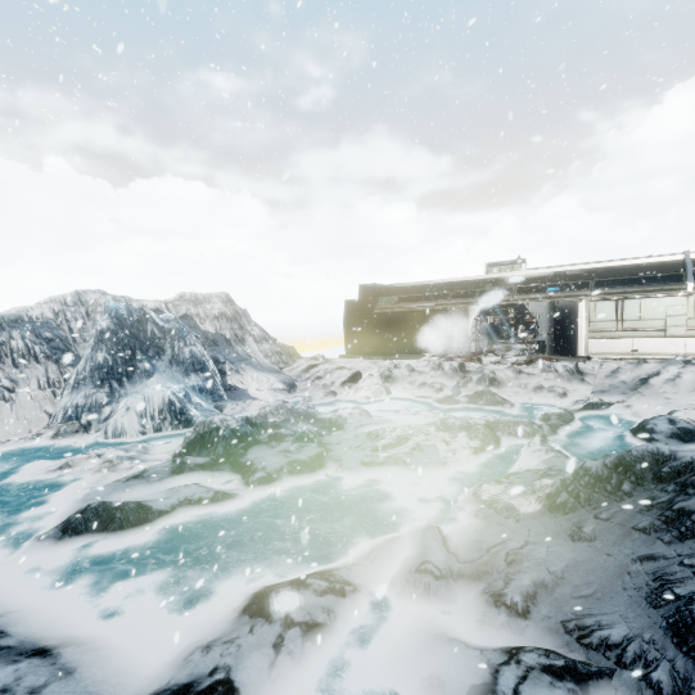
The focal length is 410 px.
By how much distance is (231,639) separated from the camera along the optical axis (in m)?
4.77

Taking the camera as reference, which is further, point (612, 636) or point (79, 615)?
point (79, 615)

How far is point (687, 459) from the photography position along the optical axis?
5.93 m

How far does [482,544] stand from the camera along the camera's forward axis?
6.33 meters

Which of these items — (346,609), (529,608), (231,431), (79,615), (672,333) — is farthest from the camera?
(672,333)

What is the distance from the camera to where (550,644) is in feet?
14.4

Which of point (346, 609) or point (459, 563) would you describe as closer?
point (346, 609)

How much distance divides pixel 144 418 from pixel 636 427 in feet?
52.6

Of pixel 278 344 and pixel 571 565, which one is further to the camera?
pixel 278 344

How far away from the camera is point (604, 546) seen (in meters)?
5.42

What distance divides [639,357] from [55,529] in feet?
70.8

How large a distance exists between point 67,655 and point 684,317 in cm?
2202

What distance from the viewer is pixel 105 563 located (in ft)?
23.6

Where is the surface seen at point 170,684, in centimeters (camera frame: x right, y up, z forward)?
(-191, -364, 426)

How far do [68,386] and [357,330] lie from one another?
15.8 m

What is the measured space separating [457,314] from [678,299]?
9805 millimetres

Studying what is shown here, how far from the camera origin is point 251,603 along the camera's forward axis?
536 cm

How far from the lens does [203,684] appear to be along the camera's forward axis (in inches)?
163

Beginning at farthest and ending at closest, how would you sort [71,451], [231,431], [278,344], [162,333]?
[278,344] → [162,333] → [71,451] → [231,431]

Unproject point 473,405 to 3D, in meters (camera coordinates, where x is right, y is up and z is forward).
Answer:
(4.94, -2.32, 15.83)

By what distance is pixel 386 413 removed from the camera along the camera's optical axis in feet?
51.1

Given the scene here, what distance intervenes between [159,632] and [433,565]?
3832mm

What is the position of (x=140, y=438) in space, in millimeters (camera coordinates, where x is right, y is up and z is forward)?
(-7209, -3245, 14384)
